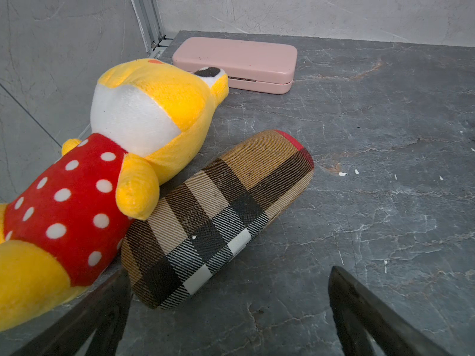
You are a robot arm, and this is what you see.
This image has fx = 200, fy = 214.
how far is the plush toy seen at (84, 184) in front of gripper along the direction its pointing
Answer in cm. 3.7cm
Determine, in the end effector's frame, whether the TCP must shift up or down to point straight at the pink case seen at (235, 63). Up
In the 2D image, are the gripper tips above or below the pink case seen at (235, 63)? Below
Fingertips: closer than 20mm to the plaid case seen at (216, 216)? Nope
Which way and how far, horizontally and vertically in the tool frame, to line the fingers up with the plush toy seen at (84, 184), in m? Left: 0.084m, then up: 0.029m
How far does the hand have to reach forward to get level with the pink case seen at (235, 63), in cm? 21.2cm
